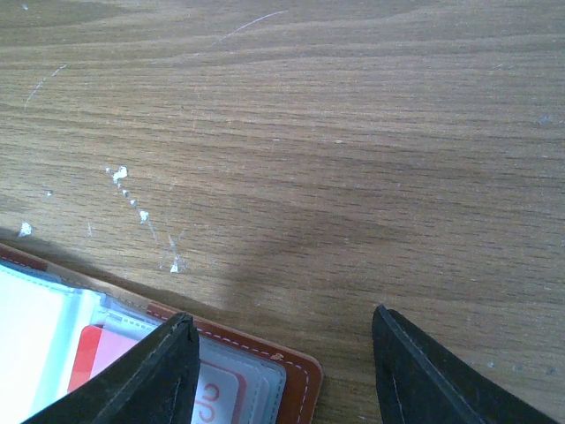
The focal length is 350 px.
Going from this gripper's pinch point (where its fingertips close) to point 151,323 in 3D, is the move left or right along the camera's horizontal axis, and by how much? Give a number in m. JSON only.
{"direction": "left", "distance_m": 0.041}

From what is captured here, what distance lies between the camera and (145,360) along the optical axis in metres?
0.067

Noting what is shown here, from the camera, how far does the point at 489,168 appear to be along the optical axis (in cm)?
9.5

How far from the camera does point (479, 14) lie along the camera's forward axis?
3.93 inches

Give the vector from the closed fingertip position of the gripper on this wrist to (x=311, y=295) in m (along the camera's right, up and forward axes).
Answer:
(0.008, 0.009, 0.007)

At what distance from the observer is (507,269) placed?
3.61 inches

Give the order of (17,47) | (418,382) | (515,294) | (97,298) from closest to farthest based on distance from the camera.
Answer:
(418,382) → (515,294) → (97,298) → (17,47)

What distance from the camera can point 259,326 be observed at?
106mm

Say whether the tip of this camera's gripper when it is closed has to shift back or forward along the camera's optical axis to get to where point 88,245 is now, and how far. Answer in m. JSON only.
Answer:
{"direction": "forward", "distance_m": 0.027}

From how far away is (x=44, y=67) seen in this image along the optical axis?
0.136 metres

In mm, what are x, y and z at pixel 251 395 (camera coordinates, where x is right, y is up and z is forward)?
(-9, -49, 93)

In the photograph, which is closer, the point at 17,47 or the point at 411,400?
the point at 411,400

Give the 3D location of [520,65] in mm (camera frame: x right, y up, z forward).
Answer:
(66, 41, 96)

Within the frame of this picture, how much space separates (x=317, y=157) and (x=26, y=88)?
0.121 metres

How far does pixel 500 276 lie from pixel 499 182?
2.6 centimetres

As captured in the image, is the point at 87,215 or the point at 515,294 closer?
the point at 515,294

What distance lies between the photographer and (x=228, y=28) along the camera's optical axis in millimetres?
118

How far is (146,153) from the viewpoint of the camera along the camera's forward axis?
0.121m

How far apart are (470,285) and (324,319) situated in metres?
0.041

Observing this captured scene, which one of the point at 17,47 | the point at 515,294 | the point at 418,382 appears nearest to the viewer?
the point at 418,382

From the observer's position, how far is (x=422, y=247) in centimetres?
9.7

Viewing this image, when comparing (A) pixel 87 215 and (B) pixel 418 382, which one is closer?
(B) pixel 418 382

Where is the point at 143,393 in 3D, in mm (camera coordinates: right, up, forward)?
(-27, -35, 66)

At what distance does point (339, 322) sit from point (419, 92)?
0.235ft

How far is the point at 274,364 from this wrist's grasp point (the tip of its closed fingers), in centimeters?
1.1

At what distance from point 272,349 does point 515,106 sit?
0.097m
